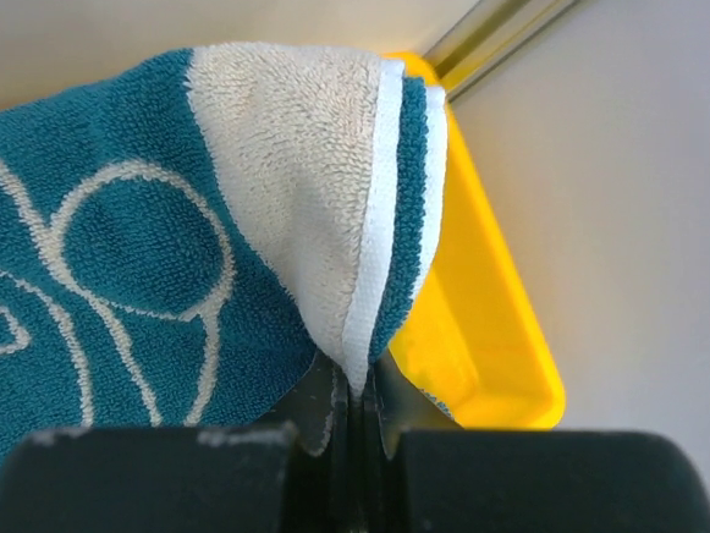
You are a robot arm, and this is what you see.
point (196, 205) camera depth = 5.2 in
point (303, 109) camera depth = 4.2 in
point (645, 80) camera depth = 9.0 in
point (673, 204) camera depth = 9.3 in
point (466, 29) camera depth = 11.0 in
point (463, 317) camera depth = 12.6 in
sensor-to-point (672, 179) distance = 9.2 in
